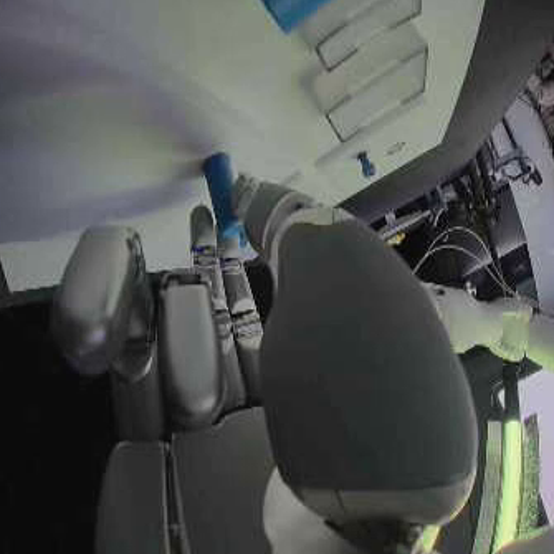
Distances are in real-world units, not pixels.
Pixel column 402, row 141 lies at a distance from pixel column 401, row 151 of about 0.9 inches.
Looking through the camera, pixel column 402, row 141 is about 8.3 inches away.
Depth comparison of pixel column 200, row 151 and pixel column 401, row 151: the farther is pixel column 401, row 151.
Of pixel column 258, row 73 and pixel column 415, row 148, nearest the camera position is pixel column 258, row 73.
